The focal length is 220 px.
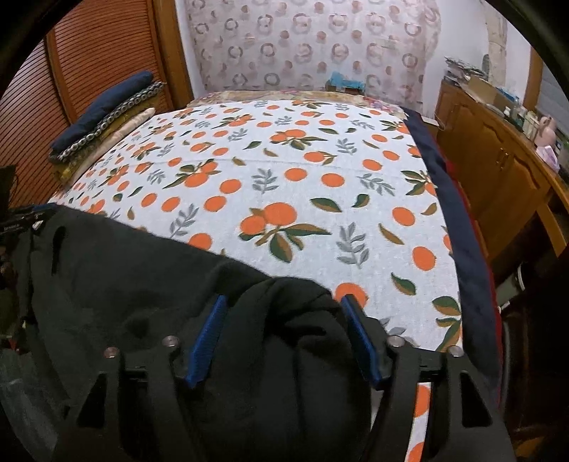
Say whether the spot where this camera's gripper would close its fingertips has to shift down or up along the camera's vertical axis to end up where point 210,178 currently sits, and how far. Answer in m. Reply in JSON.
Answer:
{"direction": "up", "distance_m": 0.102}

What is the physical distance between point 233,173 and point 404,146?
221 mm

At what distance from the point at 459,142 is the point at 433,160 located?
0.991 meters

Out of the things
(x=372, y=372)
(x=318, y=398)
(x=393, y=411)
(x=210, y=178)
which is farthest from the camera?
(x=210, y=178)

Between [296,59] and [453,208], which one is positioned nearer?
[453,208]

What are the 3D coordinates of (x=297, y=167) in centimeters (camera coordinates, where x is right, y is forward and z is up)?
(1.3, 21.9, 7.7)

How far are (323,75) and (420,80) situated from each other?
841mm

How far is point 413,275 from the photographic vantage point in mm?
143

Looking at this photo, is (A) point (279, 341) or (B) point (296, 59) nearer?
(A) point (279, 341)

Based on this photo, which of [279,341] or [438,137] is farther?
[438,137]

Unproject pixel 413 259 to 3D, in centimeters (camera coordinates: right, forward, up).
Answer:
(9.9, 15.0, -1.3)

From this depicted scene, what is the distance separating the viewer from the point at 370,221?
174 millimetres

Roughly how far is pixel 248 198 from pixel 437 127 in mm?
1995

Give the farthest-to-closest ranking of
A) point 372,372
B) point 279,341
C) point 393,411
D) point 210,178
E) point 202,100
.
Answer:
point 202,100 → point 210,178 → point 279,341 → point 372,372 → point 393,411

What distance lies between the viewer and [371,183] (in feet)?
0.663

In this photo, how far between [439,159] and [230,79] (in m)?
1.930

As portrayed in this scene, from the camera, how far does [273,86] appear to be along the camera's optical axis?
5.416ft

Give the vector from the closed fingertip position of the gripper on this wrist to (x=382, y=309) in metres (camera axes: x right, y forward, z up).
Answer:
(0.062, 0.001, -0.006)

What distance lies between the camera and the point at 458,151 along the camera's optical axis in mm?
1115

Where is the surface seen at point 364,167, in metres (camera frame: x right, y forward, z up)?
(0.084, 0.217, 0.079)

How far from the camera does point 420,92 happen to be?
1.301 meters

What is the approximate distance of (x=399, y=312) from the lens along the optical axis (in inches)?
5.02

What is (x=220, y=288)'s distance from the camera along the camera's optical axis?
12.9 cm

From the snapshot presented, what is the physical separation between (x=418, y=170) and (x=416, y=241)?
0.112m

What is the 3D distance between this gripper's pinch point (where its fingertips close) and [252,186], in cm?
12.1

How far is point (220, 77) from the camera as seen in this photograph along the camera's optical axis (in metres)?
1.638

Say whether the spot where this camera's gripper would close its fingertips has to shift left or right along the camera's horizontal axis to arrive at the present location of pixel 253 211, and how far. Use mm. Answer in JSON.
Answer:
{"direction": "left", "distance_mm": 26}
